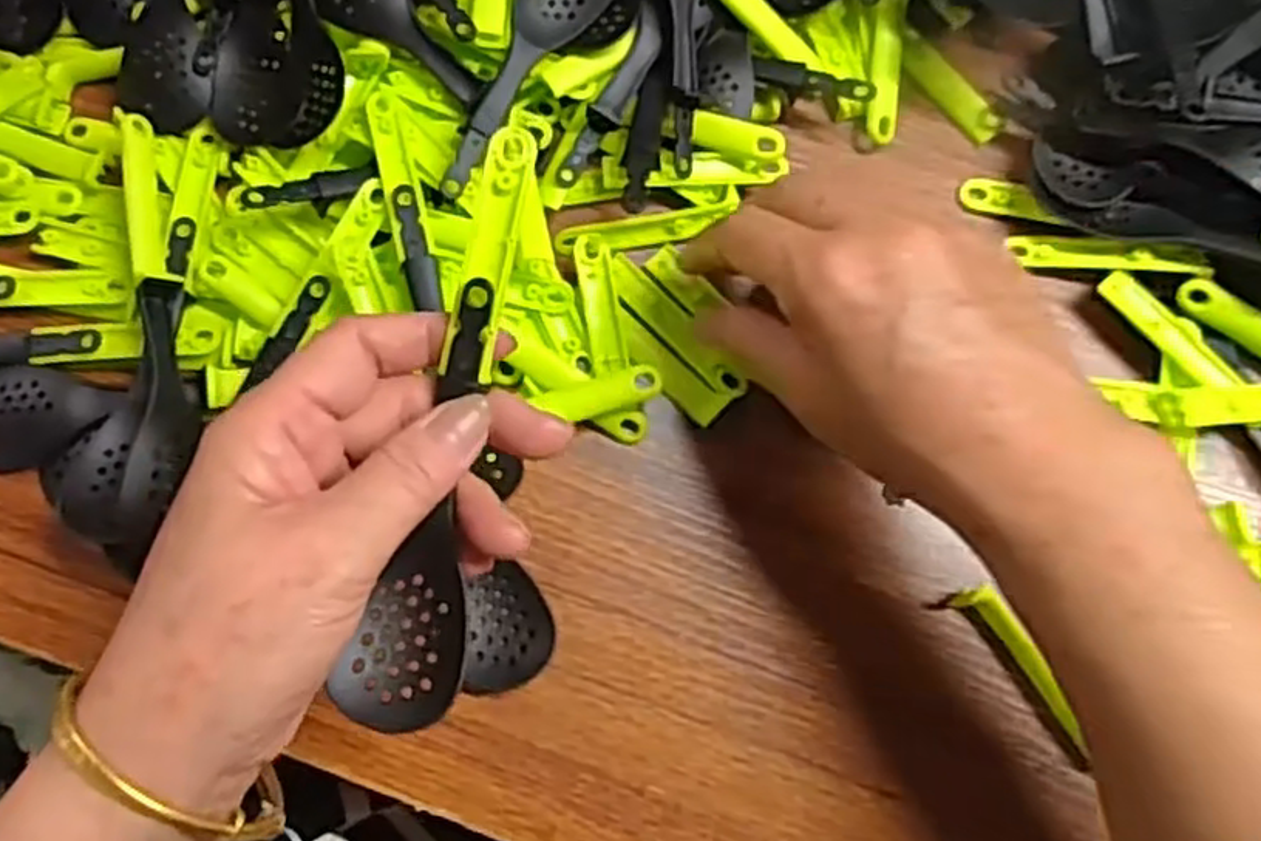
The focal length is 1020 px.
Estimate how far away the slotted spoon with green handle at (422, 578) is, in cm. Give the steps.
Endpoints: (536, 152), (361, 724)
Physical span ≈ 17.7 cm
Span in the image = √((536 - 361)² + (724 - 152)²) = 598 px
Depth = focal length × physical span / span in the image = 1020 × 17.7 / 598 = 30.2 cm
